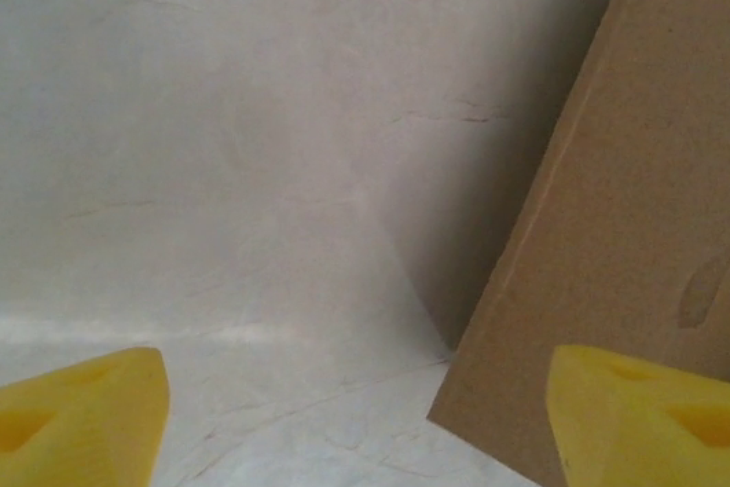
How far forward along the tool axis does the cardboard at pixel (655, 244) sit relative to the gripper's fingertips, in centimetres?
I'd say 4.0 cm.
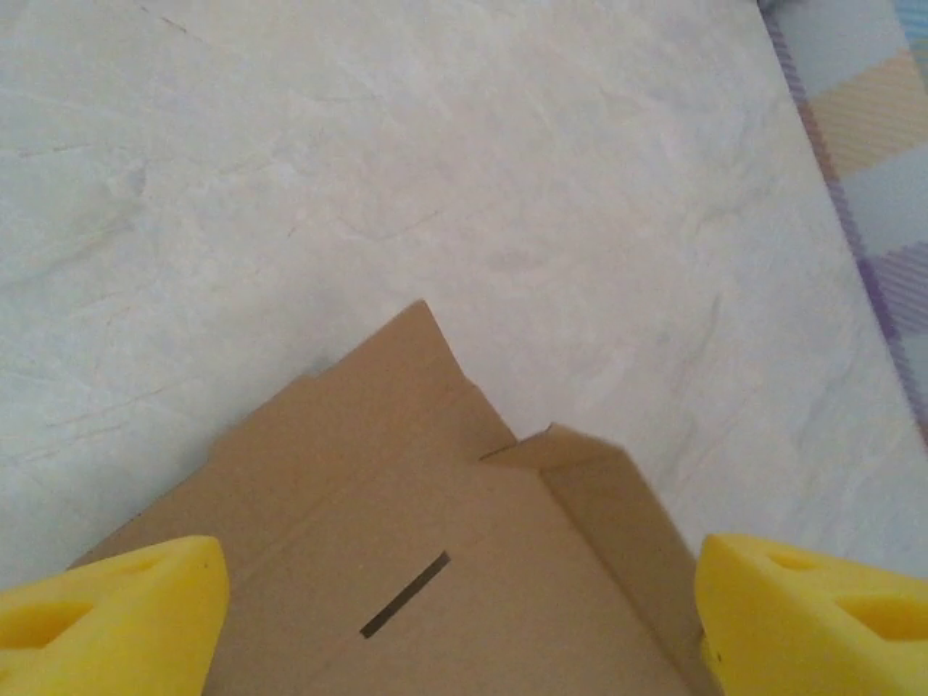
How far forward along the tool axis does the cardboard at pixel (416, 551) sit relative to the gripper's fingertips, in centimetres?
I'd say 9.4 cm.
